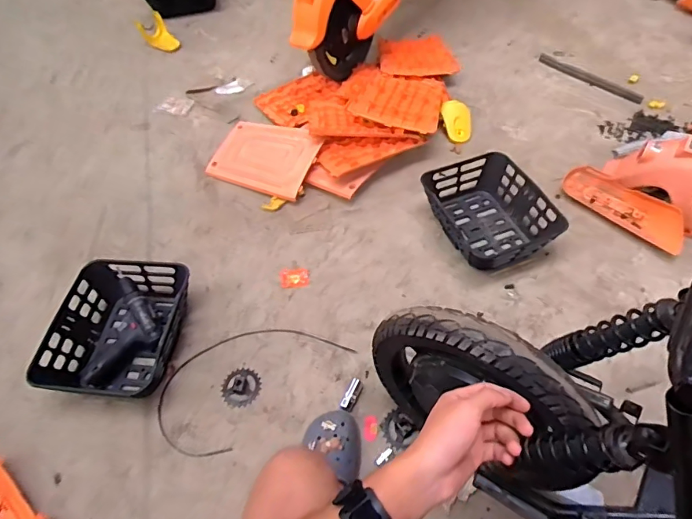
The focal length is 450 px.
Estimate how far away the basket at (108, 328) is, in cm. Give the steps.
Edges: (28, 382), (188, 269)
Real size: about 45.6 cm
Size in the image = sqrt((188 - 28)^2 + (382 - 269)^2) = 196 px
Depth = focal length * real size / size in the image = 450 * 45.6 / 196 = 104.7 cm
